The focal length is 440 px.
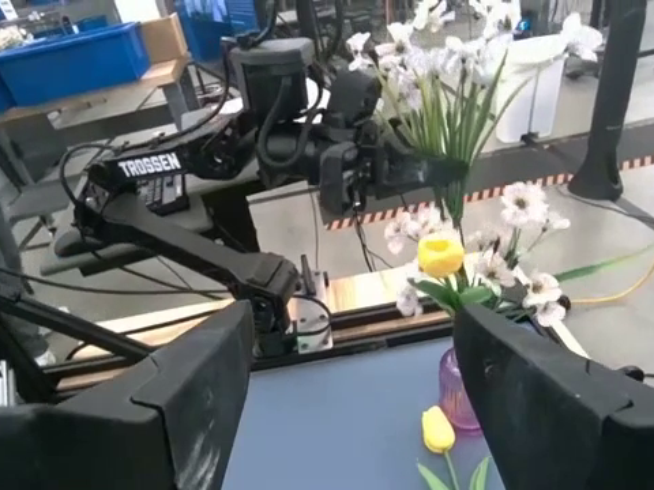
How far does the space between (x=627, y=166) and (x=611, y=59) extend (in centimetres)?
78.1

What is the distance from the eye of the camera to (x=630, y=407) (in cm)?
6.1

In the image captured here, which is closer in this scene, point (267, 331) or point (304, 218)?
point (267, 331)

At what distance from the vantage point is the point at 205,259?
1.912ft

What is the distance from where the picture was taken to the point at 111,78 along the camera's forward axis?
1.922 m

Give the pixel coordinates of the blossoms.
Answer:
(446, 55)

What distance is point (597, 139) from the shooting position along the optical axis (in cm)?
230.4

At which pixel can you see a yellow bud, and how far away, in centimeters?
(439, 256), 32.7 centimeters

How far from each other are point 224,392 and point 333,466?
48.8 centimetres

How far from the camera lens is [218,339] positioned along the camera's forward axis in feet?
0.274

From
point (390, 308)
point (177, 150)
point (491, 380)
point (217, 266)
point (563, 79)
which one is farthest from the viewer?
point (563, 79)

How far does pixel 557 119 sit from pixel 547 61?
0.698 metres

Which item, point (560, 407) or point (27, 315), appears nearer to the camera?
point (560, 407)

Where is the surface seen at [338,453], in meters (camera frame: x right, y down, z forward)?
(0.013, 0.249, 0.522)

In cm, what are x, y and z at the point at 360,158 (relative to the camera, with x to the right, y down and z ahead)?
(2.9, -7.6, 39.0)

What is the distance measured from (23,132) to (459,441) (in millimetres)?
3145

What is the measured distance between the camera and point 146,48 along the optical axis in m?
2.139

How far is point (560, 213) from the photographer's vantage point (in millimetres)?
2333

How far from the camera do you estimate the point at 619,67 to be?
2095 millimetres
